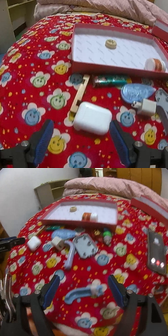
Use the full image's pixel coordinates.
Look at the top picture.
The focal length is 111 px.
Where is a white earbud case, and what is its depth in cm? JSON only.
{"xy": [92, 118], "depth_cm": 16.0}
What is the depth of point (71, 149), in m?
0.15
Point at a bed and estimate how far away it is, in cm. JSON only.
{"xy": [16, 85], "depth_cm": 19.9}
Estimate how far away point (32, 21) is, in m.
1.67
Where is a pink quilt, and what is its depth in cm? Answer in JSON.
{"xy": [103, 3], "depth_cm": 57.4}
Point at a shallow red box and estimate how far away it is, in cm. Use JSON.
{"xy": [122, 68], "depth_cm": 19.7}
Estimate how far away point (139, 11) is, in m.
0.56
